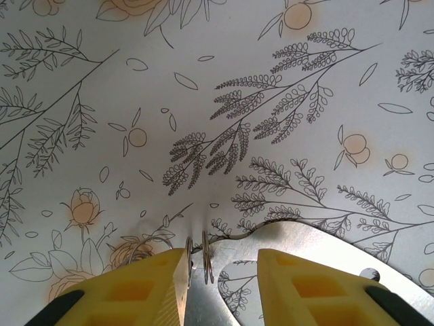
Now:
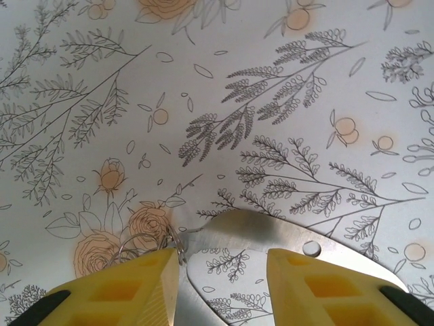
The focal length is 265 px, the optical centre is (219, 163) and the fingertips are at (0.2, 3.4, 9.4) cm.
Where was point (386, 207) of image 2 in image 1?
[400, 232]
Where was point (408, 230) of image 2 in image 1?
[423, 255]
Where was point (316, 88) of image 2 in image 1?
[321, 100]
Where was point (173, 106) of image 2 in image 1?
[152, 124]
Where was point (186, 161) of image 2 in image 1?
[172, 189]
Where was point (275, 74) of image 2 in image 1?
[273, 84]
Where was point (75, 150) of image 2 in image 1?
[36, 180]
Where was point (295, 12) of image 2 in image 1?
[294, 7]
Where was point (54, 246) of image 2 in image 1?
[23, 290]
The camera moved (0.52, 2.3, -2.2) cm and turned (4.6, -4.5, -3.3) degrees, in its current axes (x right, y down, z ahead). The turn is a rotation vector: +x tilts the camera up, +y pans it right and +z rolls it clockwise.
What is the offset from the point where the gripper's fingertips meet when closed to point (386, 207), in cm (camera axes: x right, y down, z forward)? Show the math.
Same point in image 1: (400, 232)
Lens distortion: small
With the camera's turn undone = (400, 232) rotated by (-4.6, 4.5, 3.3) degrees = (433, 272)
Parallax in y = 272 − 207 = 65 px
Pixels from centre = 272 − 163 = 109 px
Depth = (focal length × move down − pixels from centre × move ahead) / parallax = (265 × 2.3 − 109 × (-2.2)) / 65 = (609.5 − (-239.8)) / 65 = 849.3 / 65 = 13.1 cm
Right of the camera = (x − centre x) × depth / focal length = (386 − 219) × 13.1 / 265 = 8.3 cm
Down from the camera = (y − centre y) × depth / focal length = (207 − 163) × 13.1 / 265 = 2.2 cm
From the fingertips = (right, down, depth) − fingertips = (8.3, 2.2, 13.1) − (0.2, 3.4, 9.4) = (8.1, -1.2, 3.7) cm
Between the fingers? no
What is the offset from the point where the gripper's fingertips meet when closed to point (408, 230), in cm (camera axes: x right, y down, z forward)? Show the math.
Same point in image 1: (423, 255)
Lens distortion: small
With the camera's turn undone = (423, 255) rotated by (-4.6, 4.5, 3.3) degrees = (460, 301)
Parallax in y = 301 − 230 = 71 px
Pixels from centre = 301 − 163 = 138 px
Depth = (focal length × move down − pixels from centre × move ahead) / parallax = (265 × 2.3 − 138 × (-2.2)) / 71 = (609.5 − (-303.6)) / 71 = 913.1 / 71 = 12.9 cm
Right of the camera = (x − centre x) × depth / focal length = (408 − 219) × 12.9 / 265 = 9.2 cm
Down from the camera = (y − centre y) × depth / focal length = (230 − 163) × 12.9 / 265 = 3.3 cm
From the fingertips = (right, down, depth) − fingertips = (9.2, 3.3, 12.9) − (0.2, 3.4, 9.4) = (9.0, -0.1, 3.5) cm
Between the fingers? no
